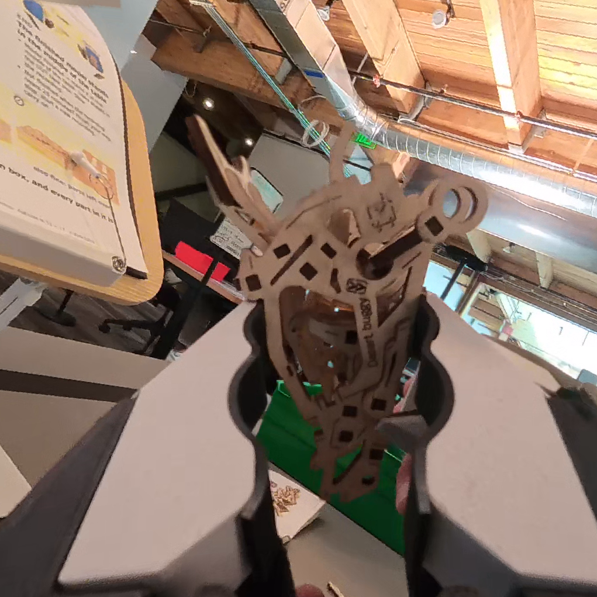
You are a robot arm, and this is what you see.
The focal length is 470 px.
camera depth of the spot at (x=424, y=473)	7 cm
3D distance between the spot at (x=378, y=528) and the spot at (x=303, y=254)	54 cm
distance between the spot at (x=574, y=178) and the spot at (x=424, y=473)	449 cm
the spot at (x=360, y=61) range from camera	507 cm
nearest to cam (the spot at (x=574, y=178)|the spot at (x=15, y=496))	The spot at (x=15, y=496)
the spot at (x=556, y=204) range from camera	428 cm
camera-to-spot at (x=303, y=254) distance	12 cm
